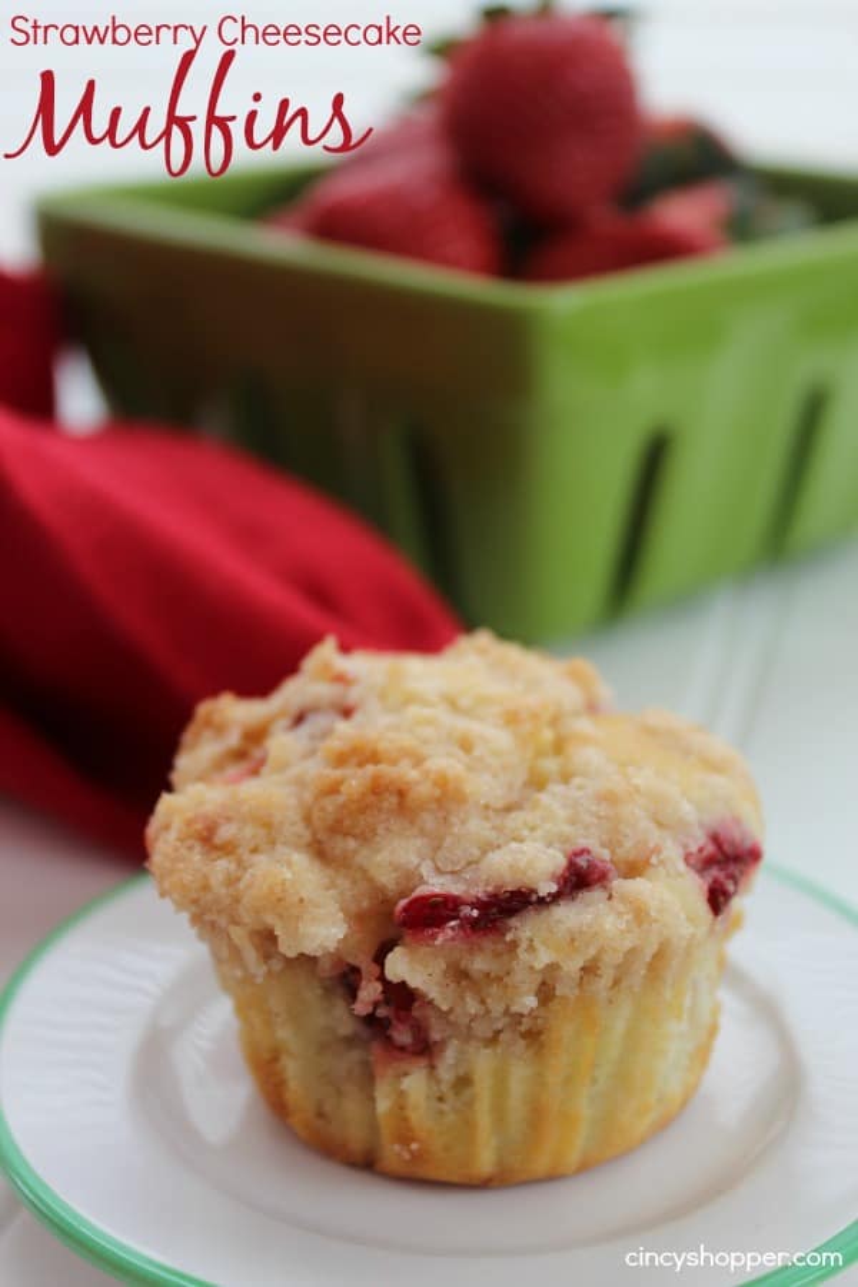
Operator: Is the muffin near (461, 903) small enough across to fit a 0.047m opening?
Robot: no
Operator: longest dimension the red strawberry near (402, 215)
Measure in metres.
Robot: 0.043m
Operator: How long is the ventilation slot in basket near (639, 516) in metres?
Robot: 0.036m
